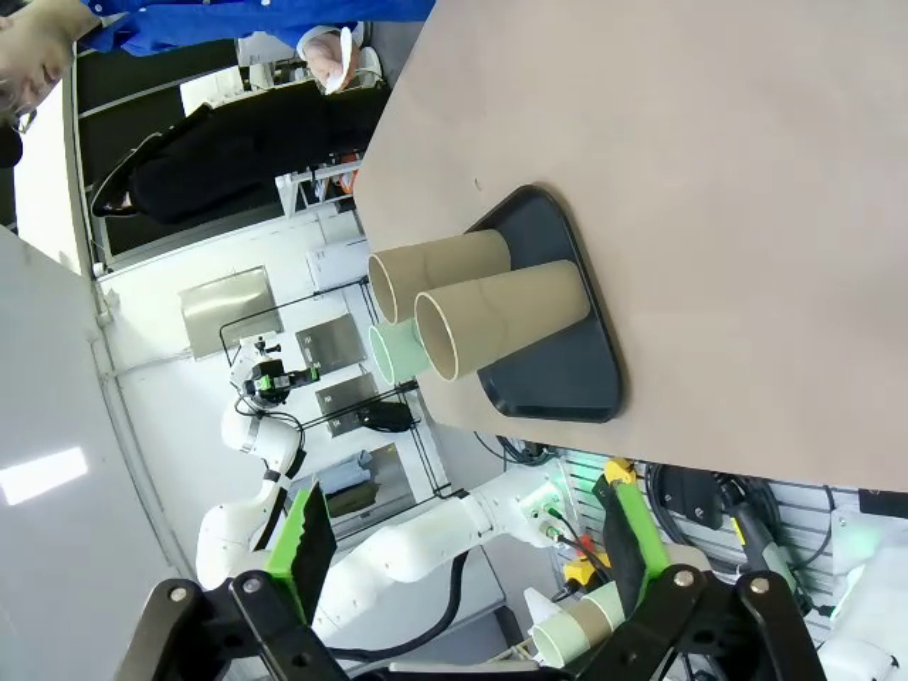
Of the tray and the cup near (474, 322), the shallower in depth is the cup.
